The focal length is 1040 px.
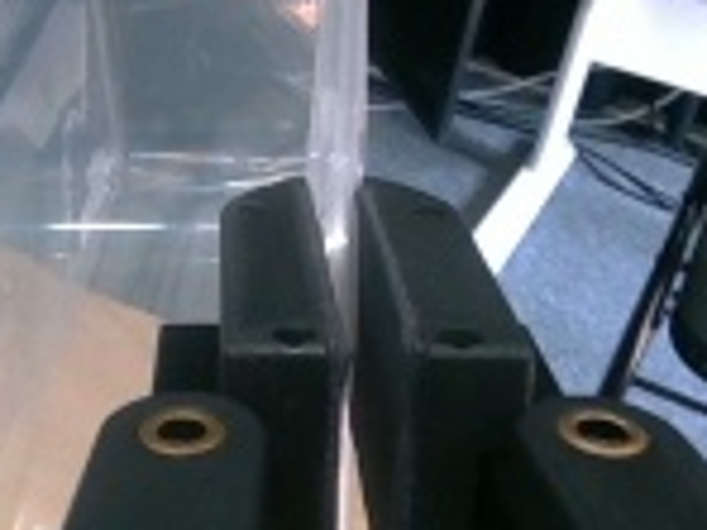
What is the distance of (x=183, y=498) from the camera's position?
64 millimetres

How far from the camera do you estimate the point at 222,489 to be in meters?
0.065

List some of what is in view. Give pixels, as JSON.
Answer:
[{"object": "container", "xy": [174, 59]}]

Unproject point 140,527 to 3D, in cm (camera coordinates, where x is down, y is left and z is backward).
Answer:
(1.5, 1.3, -6.1)

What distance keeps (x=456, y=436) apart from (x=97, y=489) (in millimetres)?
27

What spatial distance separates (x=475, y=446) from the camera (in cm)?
7.8

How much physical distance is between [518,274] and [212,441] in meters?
1.658

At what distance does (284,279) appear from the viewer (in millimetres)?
87

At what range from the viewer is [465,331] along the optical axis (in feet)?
0.258

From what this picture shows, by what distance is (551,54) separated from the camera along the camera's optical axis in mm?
1953

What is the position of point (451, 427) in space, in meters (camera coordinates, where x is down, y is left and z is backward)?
(0.012, -0.007, -0.077)

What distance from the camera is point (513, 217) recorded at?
5.894 ft

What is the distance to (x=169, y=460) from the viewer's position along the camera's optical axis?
67mm
